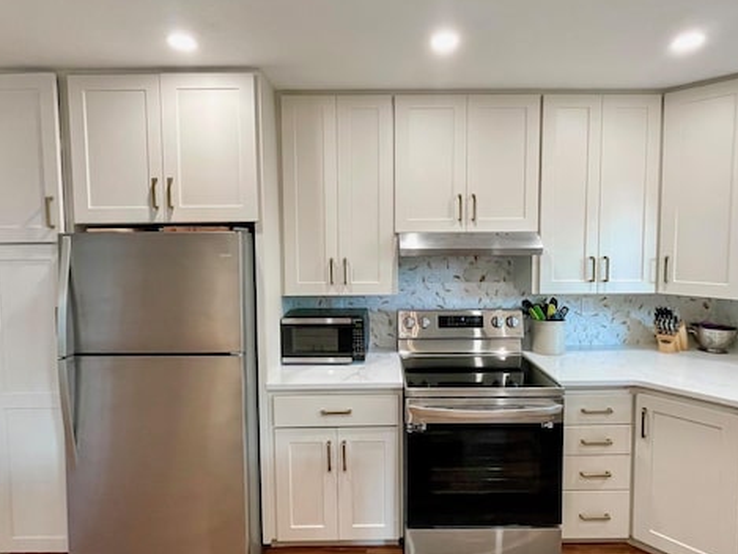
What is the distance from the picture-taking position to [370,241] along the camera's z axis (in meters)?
2.81

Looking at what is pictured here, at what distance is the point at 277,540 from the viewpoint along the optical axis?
2540 millimetres

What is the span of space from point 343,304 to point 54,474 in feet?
5.61

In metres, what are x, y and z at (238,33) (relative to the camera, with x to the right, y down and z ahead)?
(-0.50, -0.93, 2.00)

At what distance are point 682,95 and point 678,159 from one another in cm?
33

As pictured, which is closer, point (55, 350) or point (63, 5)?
point (63, 5)

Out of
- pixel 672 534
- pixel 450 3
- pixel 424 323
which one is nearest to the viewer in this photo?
pixel 450 3

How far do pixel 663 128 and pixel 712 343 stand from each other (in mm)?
1249

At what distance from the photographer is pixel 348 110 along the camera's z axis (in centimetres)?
275

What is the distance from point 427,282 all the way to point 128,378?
170cm

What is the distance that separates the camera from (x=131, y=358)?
2263 mm

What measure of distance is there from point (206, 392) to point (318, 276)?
862mm

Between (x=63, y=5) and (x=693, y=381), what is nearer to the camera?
(x=63, y=5)

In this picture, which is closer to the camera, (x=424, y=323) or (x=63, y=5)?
(x=63, y=5)

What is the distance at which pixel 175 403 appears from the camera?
2.28 metres

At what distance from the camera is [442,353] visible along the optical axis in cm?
299

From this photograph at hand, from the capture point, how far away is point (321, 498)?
250cm

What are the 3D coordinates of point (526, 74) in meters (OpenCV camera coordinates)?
(0.77, -0.98, 2.53)

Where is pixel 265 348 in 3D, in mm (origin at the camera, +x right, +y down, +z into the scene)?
(-495, 344, 2458)

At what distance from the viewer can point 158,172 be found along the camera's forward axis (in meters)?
2.37

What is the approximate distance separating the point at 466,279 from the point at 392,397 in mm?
982

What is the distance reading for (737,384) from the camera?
2291 mm

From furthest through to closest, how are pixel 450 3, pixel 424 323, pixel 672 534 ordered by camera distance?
pixel 424 323, pixel 672 534, pixel 450 3
